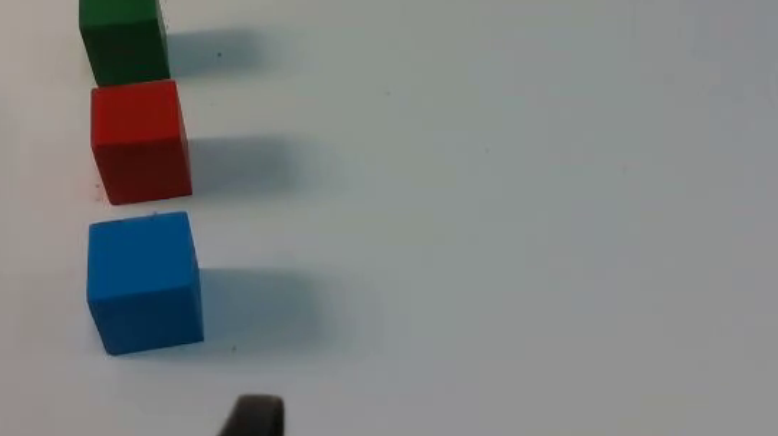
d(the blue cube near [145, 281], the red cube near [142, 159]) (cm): 10
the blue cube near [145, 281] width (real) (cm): 5
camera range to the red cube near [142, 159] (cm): 49
